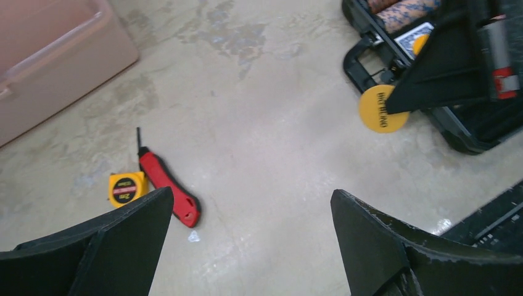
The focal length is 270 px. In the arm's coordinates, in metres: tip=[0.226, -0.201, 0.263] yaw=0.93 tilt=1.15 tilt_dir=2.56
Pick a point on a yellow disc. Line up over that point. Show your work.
Yellow disc: pixel (383, 123)
Going straight down, the gripper lands at: (282, 218)
Gap right in the picture ≈ 0.111 m
Gap up in the picture ≈ 0.083 m
Picture right, in the arm's axes = (cos(yaw), sin(yaw)) = (cos(0.93), sin(0.93)) = (0.598, 0.802)
Picture up, in the arm's axes = (-sin(yaw), cos(yaw)) = (-0.802, 0.598)
Move = gap right · picture right + gap up · picture up = 0.111 · (0.598, 0.802) + 0.083 · (-0.802, 0.598) = (0.000, 0.139) m
New position = tip + move = (0.226, -0.201) + (0.000, 0.139) = (0.226, -0.062) m
Distance to move = √(0.000² + 0.139²) = 0.139 m
Lined up before the move (within 0.02 m)? 0.139 ≥ 0.02, so no
